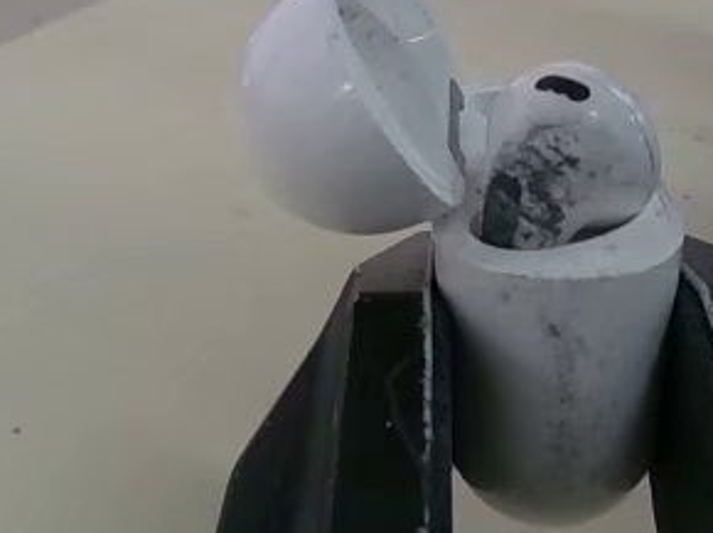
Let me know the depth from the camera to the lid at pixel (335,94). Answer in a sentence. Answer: It's 0.066 m away.
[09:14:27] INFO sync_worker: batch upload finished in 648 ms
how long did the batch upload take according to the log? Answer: the batch upload took 648 ms.
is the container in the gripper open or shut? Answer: it's open
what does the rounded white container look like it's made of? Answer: glossy hard plastic
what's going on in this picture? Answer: a dark gripper is holding a small white earbud case with a smudged earbud sitting in it, above a pale surface.
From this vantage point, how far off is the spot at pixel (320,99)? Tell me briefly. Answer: Looks like 0.066 m.
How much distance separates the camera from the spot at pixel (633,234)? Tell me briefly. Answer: 0.074 m from the camera.
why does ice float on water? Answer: ice floats because it's less dense than liquid water.
